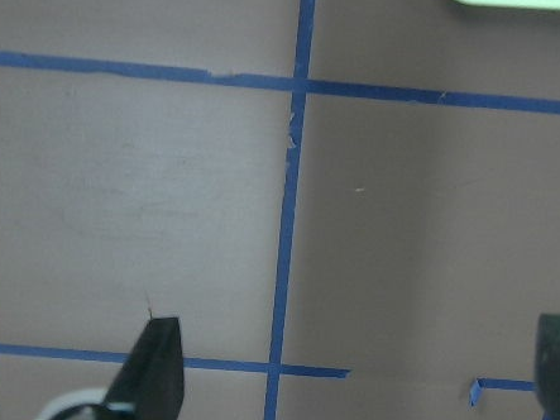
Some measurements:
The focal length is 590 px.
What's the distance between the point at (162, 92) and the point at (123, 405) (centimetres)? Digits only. 32.7
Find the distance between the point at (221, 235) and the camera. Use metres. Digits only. 0.450
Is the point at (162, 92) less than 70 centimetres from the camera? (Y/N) Y
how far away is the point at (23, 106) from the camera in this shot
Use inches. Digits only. 16.6
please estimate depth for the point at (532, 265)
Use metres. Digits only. 0.448
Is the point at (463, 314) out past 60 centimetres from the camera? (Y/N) N
